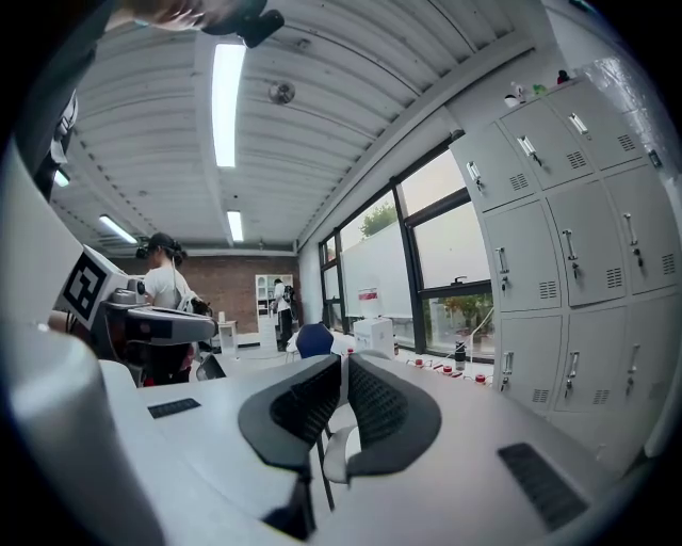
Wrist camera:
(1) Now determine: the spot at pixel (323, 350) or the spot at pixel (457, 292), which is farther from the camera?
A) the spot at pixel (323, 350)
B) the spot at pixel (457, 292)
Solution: A)
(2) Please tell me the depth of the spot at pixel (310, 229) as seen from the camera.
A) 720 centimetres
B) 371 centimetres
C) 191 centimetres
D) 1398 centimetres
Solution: B)
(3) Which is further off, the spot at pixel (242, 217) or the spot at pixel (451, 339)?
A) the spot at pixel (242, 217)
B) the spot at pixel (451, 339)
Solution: A)
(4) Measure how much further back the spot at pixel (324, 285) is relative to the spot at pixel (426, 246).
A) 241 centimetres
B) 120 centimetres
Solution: A)
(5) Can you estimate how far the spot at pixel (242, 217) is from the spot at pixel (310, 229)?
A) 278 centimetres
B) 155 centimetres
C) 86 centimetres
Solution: B)
